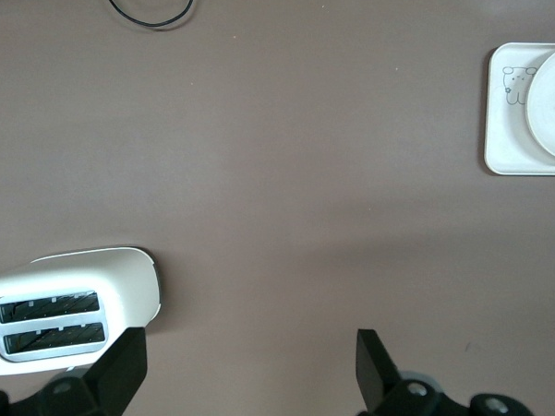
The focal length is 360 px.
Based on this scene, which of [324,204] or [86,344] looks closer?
[86,344]

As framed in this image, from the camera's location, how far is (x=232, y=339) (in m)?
0.625

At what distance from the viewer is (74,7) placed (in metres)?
0.575

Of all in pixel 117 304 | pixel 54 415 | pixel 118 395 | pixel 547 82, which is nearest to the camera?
pixel 54 415

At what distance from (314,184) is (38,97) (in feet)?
1.569

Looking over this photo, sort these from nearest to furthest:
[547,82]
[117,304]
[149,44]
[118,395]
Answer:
1. [118,395]
2. [117,304]
3. [149,44]
4. [547,82]

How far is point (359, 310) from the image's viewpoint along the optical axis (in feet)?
2.080

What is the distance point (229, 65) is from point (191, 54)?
64 mm

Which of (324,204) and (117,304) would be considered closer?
(117,304)

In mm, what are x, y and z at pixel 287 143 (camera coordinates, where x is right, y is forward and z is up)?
(17, 609, 109)

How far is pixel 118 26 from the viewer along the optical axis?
58.1 centimetres

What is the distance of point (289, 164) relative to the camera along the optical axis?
2.004ft

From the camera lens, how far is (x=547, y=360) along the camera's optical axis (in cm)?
65.9

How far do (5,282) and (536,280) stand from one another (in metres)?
0.842

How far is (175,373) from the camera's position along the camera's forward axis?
24.53 inches

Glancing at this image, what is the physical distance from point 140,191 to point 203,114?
6.56 inches

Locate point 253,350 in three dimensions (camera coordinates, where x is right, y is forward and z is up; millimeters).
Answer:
(-43, 628, -254)

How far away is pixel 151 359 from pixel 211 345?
0.108 metres

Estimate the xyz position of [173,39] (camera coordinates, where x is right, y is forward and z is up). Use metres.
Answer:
(-0.171, 0.587, 0.277)

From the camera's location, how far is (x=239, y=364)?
24.74 inches

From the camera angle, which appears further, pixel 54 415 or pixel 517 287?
pixel 517 287

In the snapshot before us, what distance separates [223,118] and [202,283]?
28.4 centimetres

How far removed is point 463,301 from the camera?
2.109 ft
